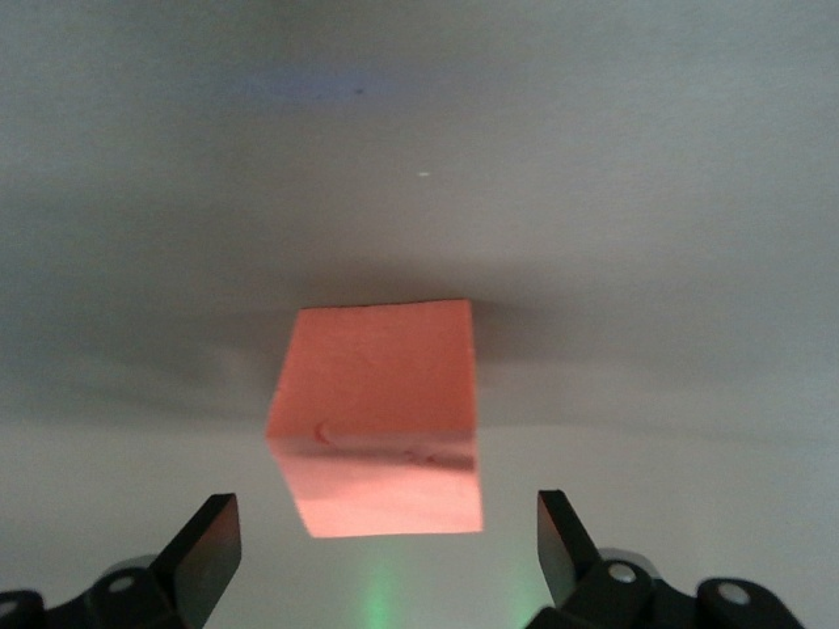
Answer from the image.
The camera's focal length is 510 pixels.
> Can you estimate how wide the small soft orange block actually is (centimetres)?
Width-wise, the small soft orange block comes in at 6.2 cm.
> How far is the small soft orange block from where the picture was taken (centimetres)?
The small soft orange block lies at roughly 14.7 cm from the camera.
